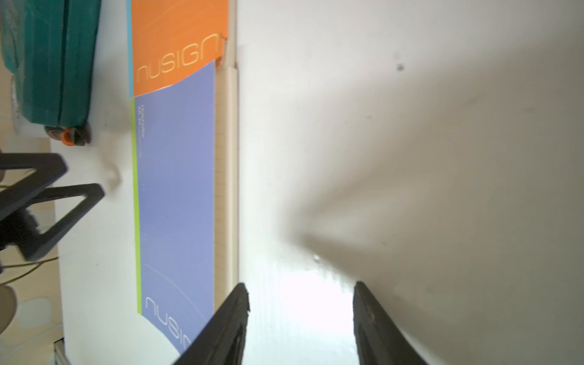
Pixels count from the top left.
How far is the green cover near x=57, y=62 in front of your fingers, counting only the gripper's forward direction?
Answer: 21.7cm
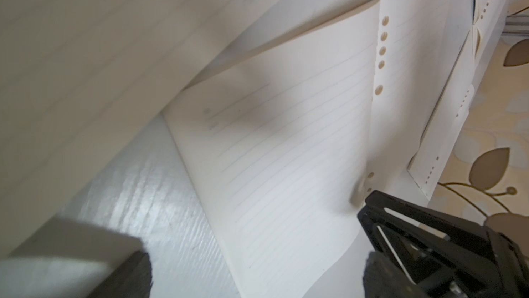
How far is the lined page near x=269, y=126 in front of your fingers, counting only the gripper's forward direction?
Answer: 4.7cm
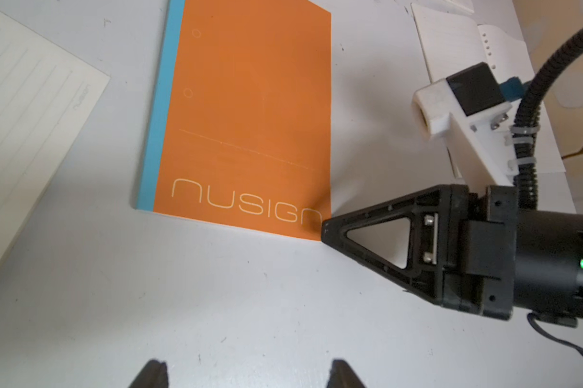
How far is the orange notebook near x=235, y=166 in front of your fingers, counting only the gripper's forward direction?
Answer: 15.3cm
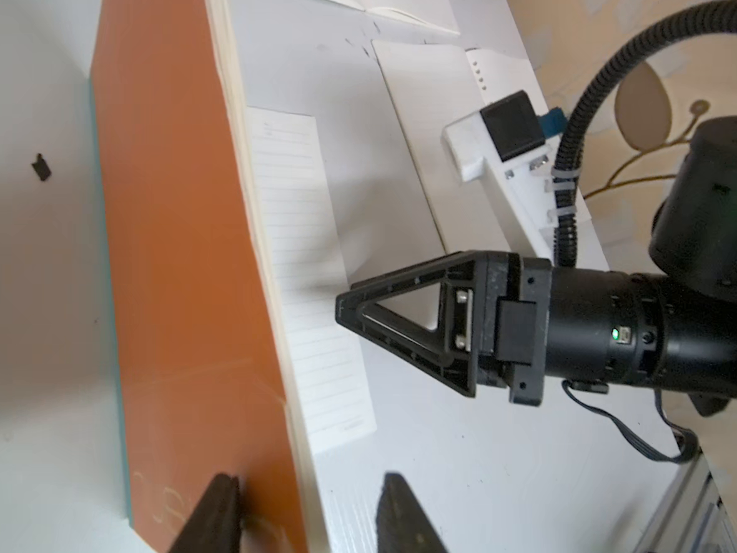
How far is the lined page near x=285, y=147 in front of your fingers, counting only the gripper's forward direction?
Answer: 23.1cm
